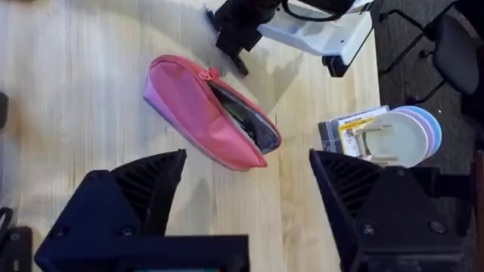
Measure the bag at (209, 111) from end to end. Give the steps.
Actual span ≈ 22.8 cm
Endpoints: (154, 60), (266, 164)
Span in the image = √((266 - 154)² + (164 - 60)²) = 153 px
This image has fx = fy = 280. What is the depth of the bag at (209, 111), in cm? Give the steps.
Distance from the camera = focal length × actual span / span in the image = 280 × 22.8 / 153 = 41.7 cm
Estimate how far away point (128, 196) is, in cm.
13.0
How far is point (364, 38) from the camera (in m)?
0.365
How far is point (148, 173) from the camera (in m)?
0.150
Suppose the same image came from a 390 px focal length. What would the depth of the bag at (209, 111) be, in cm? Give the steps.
Distance from the camera = focal length × actual span / span in the image = 390 × 22.8 / 153 = 58.1 cm
